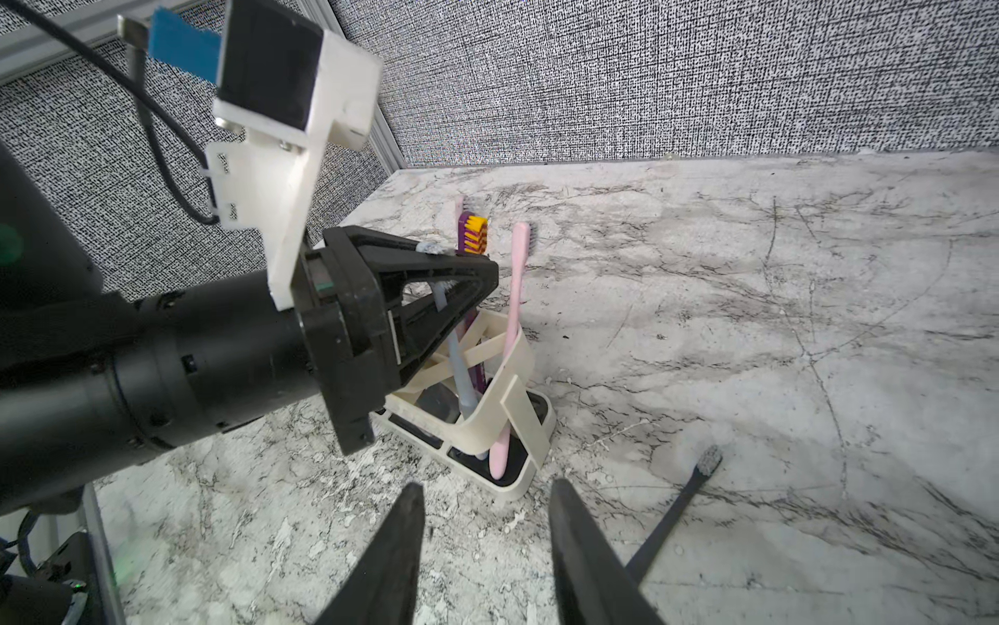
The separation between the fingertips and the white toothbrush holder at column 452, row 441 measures 5 inches.
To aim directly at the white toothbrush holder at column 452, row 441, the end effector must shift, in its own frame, down.
